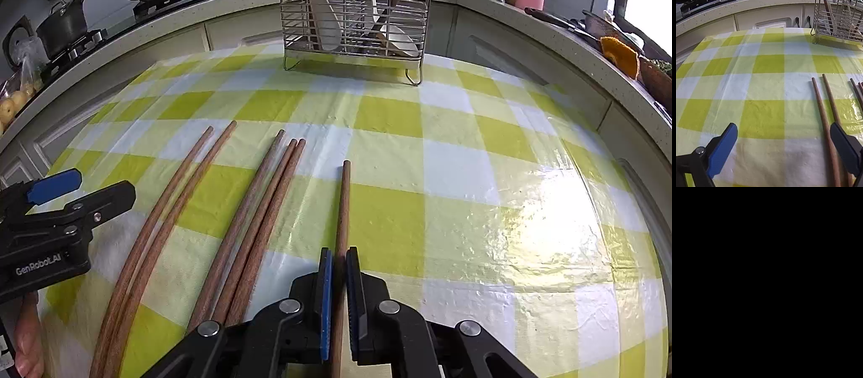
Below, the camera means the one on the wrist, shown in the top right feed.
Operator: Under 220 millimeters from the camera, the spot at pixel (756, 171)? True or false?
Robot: True.
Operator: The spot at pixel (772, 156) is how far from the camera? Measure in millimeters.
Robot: Somewhere near 126 millimeters.
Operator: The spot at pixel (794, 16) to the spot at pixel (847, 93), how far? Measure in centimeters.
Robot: Roughly 44.9 centimeters.
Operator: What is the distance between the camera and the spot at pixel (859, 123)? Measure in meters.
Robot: That's 0.134 meters.
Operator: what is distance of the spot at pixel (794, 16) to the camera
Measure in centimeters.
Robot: Close to 46.7 centimeters.
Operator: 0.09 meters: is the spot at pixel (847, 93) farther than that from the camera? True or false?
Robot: True.
